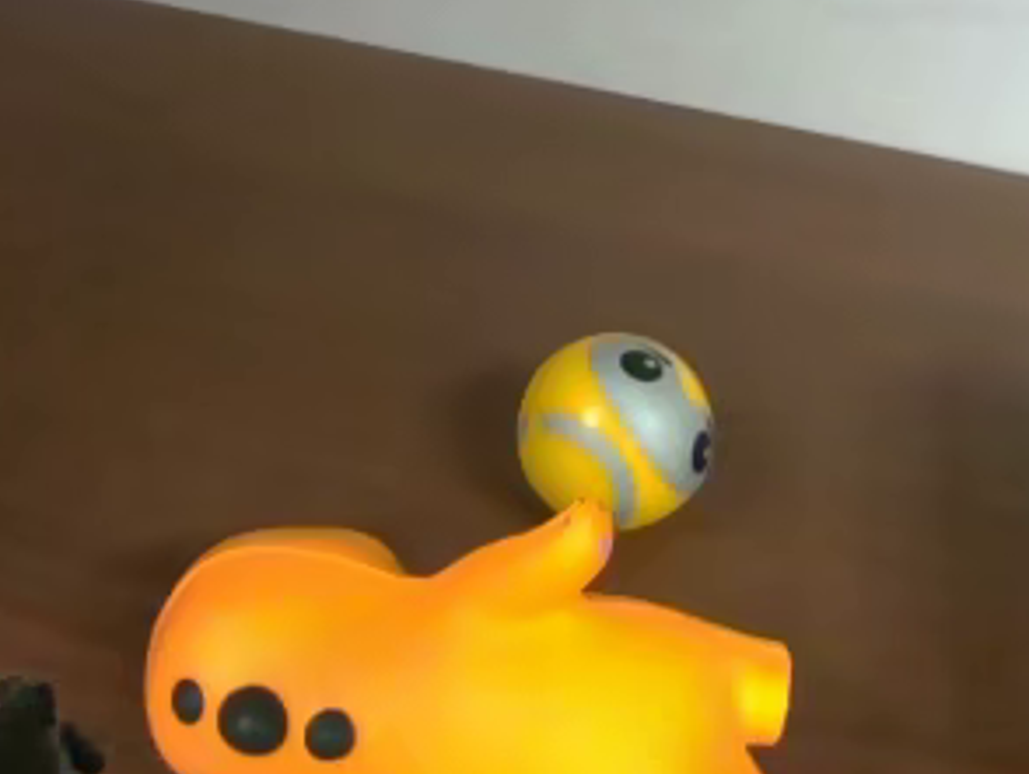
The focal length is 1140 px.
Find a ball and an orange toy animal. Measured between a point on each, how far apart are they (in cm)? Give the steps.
Ball: at (614, 415), depth ~ 30.6 cm
Orange toy animal: at (474, 712), depth ~ 21.5 cm
Offset across the image ~ 5.6 cm
Depth offset = 30.6 - 21.5 = 9.1 cm
Distance = sqrt(offset across the image**2 + depth offset**2) = sqrt(5.6**2 + 9.1**2) = 10.7 cm
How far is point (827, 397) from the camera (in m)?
0.411
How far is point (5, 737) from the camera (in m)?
0.085
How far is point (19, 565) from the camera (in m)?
0.303
